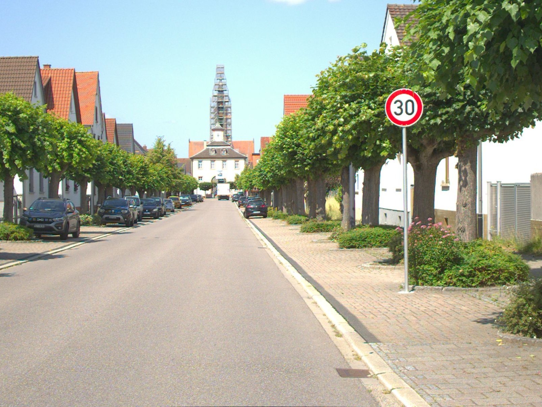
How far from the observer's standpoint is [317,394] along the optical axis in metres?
9.76

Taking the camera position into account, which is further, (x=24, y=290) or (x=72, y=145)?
(x=72, y=145)

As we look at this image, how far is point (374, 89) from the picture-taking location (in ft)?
79.0

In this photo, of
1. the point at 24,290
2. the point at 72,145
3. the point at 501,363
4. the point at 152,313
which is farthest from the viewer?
the point at 72,145

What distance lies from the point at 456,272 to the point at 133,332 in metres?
6.62

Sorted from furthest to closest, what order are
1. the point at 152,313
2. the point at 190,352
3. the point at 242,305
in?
the point at 242,305
the point at 152,313
the point at 190,352

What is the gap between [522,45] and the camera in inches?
467

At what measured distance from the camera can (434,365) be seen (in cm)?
1120

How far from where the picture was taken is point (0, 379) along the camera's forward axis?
1021cm

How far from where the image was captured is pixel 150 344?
12.7m

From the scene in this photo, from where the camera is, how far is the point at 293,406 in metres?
8.96

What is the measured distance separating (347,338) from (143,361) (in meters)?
3.37

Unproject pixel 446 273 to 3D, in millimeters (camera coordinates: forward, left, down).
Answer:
(18529, -2795, 1099)

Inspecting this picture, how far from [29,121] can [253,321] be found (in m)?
26.5

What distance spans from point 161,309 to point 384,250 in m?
15.7

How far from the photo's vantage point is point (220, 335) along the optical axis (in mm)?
13754

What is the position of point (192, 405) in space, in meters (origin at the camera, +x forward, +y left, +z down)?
(8.86, 0.60, 1.53)

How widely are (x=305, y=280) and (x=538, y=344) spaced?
11625 mm

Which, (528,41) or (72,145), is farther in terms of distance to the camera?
(72,145)

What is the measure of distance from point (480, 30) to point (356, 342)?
12.3ft

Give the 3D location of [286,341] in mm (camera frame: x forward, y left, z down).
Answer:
(13451, -176, 1585)

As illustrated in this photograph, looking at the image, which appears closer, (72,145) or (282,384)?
(282,384)

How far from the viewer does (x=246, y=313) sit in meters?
16.5
